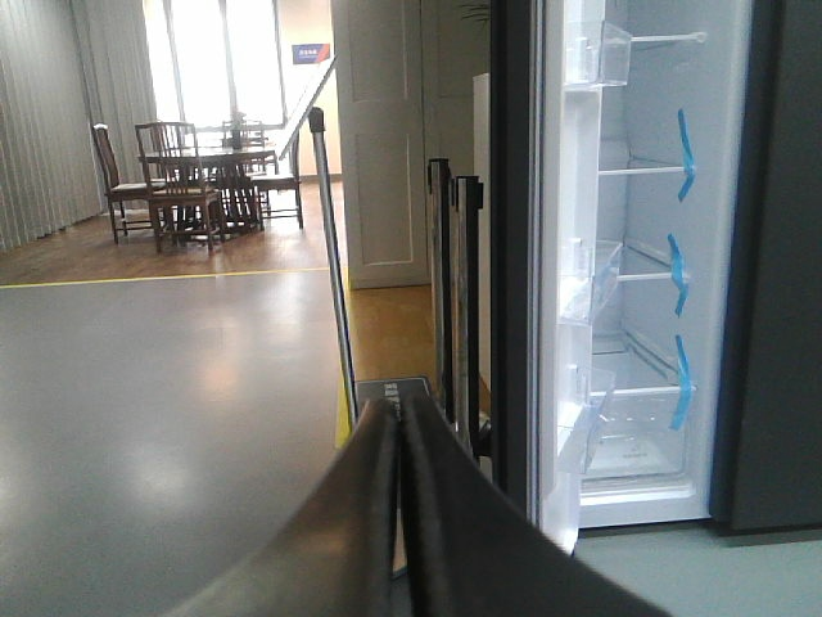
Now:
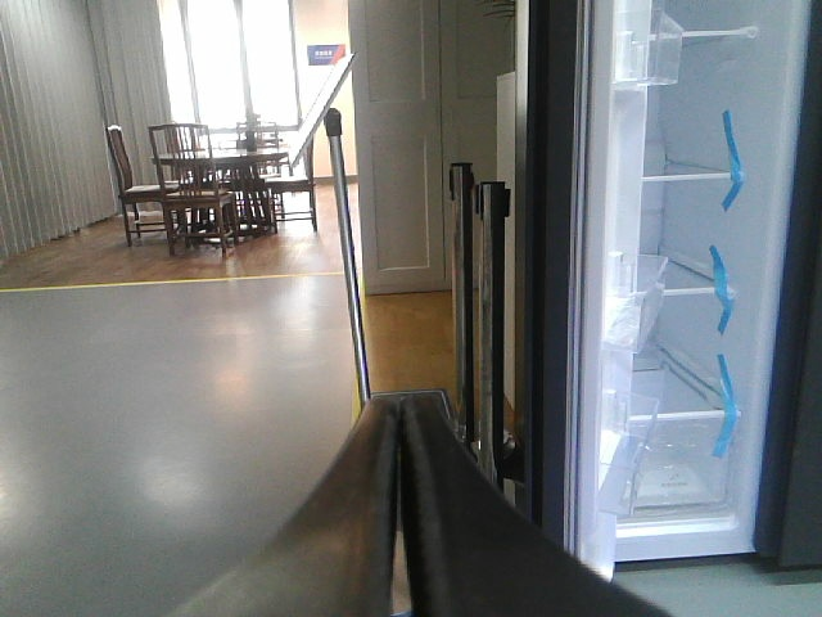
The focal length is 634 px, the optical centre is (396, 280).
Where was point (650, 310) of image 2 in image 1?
[601, 289]
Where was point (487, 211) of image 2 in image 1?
[462, 204]
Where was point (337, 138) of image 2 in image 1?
[320, 136]
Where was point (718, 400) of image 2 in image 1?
[676, 378]
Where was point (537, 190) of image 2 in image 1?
[499, 183]
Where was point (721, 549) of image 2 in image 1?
[679, 515]
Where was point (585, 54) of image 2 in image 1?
[538, 61]
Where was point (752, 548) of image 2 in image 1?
[707, 514]
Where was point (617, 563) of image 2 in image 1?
[581, 530]
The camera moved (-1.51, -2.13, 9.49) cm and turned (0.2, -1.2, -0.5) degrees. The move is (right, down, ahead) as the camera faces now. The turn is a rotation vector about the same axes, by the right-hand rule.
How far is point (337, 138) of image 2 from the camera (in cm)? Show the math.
In image 1: (320, 136)
Lens distortion: small
With the camera's turn undone = (320, 136) rotated by (-0.2, 1.2, 0.5) degrees = (335, 138)
Shift in x = 335 - 337 = -2 px, too small to triangulate
Estimated depth: about 118.2 cm
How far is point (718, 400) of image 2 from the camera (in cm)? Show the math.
In image 1: (676, 378)
Lens distortion: small
With the camera's turn undone = (676, 378) rotated by (-0.2, 1.2, 0.5) degrees = (691, 384)
Shift in x = 691 - 718 = -27 px
Pixels from centre = 691 - 396 = 295 px
Depth = (focal length * move right - pixels from centre * move ahead) / shift = (634 * (-1.51) - 295 * 9.49) / (-27) = (-957.34 - 2799.55) / (-27) = -3756.89 / (-27) = 139.1 cm
